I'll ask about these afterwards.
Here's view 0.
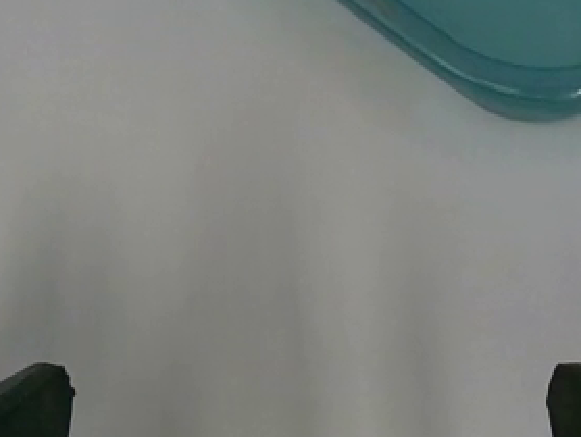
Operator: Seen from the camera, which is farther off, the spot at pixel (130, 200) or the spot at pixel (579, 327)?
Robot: The farther one is the spot at pixel (130, 200).
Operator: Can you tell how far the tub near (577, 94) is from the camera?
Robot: Estimated at 12.7 inches.
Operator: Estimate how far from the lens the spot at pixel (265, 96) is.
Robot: The spot at pixel (265, 96) sits about 17.5 inches away.
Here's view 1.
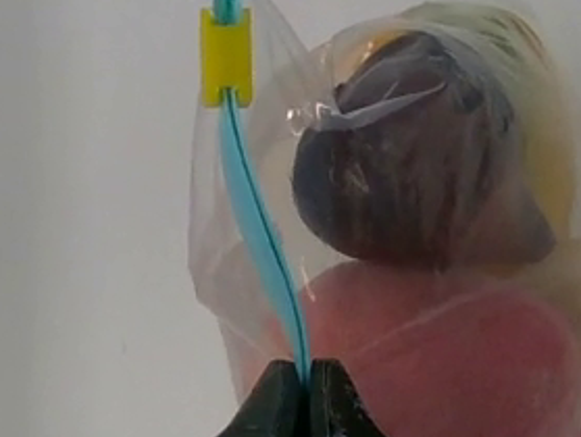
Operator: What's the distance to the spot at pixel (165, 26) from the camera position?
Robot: 20.0 inches, roughly.
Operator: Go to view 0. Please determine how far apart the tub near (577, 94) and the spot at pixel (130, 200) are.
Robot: roughly 9.2 inches
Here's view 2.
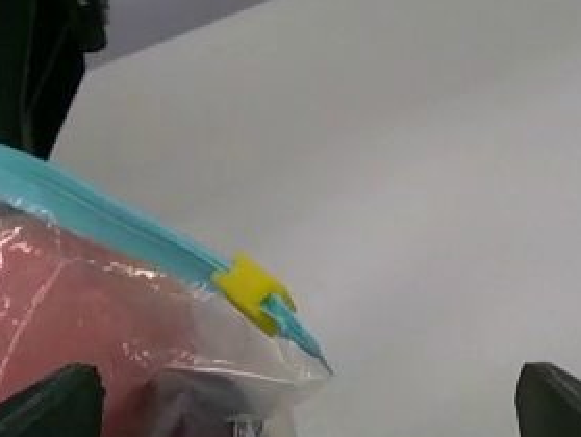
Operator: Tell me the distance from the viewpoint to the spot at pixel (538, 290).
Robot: Maybe 22.6 inches.
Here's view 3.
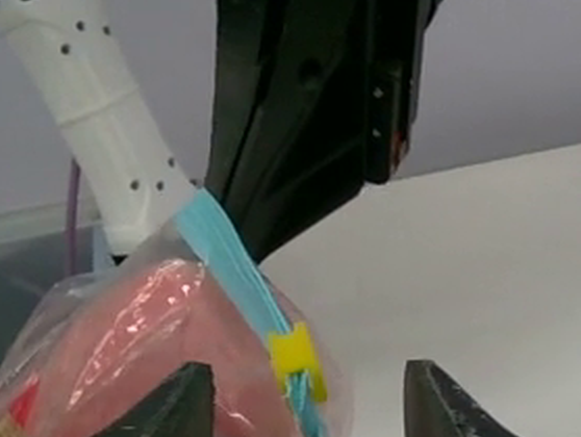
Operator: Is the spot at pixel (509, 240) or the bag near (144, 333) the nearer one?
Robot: the bag near (144, 333)
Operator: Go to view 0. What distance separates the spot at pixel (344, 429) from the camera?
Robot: The camera is 14.7 inches from the spot at pixel (344, 429).
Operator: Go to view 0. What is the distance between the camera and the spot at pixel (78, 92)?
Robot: About 18.5 inches from the camera.
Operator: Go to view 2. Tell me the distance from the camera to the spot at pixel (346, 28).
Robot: Approximately 33.8 inches.
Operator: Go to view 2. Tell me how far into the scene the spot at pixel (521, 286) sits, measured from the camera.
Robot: Around 22.8 inches.
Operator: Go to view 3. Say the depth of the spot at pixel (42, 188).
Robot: 36.1 inches.
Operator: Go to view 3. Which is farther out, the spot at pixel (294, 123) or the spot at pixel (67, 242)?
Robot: The spot at pixel (67, 242) lies farther out.
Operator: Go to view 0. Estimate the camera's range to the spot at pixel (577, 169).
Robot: Estimated at 15.4 inches.
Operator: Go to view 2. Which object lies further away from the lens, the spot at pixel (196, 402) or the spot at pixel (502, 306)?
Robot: The spot at pixel (502, 306) lies farther out.
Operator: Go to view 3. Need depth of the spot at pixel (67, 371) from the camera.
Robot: The spot at pixel (67, 371) sits about 8.4 inches away.
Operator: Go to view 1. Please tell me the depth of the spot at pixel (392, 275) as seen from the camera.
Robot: Looks like 7.6 inches.
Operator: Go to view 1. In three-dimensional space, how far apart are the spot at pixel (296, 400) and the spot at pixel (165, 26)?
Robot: approx 16.6 inches
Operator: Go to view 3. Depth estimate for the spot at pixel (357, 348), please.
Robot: Its depth is about 27.4 inches.
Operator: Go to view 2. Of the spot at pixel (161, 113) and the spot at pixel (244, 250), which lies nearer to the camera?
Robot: The spot at pixel (244, 250) is in front.
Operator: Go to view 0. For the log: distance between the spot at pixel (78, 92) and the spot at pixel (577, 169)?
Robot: I get 10.8 inches.
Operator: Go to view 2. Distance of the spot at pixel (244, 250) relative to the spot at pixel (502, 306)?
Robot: I get 7.9 inches.
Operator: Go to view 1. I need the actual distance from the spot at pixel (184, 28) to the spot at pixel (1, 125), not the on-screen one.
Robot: Just about 7.3 inches.
